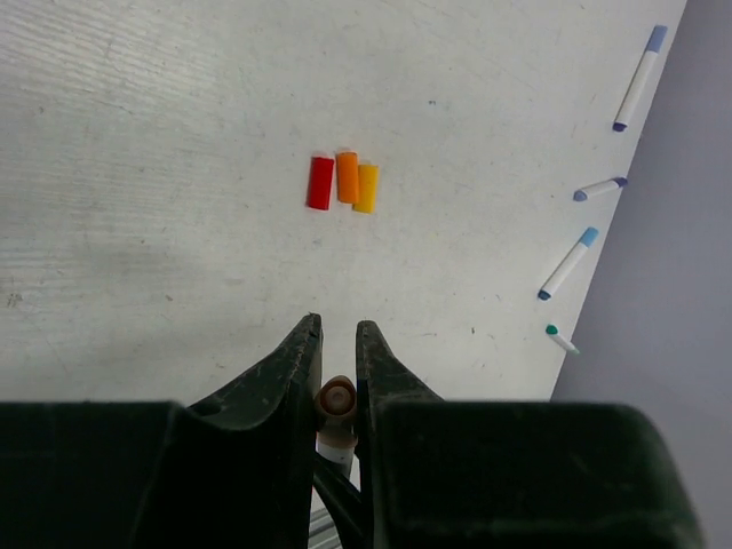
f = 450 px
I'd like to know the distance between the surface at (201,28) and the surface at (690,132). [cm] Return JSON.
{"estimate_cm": 63.7}
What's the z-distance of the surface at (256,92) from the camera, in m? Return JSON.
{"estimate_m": 0.231}
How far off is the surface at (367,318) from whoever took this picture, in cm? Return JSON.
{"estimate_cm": 34.5}
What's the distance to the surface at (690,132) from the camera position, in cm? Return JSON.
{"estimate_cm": 58.1}
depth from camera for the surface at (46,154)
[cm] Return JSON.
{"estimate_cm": 18.2}
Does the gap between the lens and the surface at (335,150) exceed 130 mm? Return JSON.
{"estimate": true}
